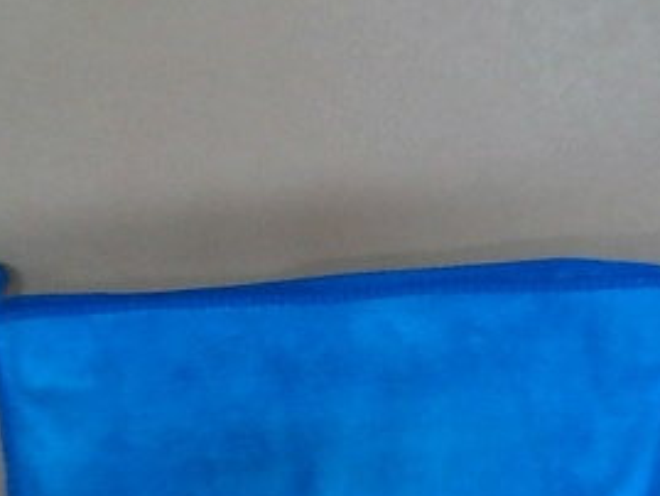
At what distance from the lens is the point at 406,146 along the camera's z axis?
0.340 meters

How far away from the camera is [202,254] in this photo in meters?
0.355

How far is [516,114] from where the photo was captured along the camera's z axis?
1.094 feet

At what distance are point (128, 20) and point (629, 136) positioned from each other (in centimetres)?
17.8

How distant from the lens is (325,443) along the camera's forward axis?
34.3 centimetres

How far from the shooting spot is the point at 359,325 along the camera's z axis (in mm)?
334

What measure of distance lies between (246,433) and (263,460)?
1.2cm

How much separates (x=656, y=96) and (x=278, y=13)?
0.441 ft

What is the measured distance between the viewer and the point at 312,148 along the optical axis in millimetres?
343

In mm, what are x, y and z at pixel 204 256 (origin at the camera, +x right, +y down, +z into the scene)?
(-45, 4, 355)

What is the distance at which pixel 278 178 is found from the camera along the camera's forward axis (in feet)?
1.136

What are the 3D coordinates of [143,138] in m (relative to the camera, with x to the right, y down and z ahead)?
(-0.064, -0.038, 0.348)

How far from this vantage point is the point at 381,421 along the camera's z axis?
0.340 m

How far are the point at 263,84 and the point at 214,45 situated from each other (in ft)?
0.069

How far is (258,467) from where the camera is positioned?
0.347 m

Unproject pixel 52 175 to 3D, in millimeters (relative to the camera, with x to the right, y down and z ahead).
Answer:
(-97, -25, 353)

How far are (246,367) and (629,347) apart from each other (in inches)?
5.36
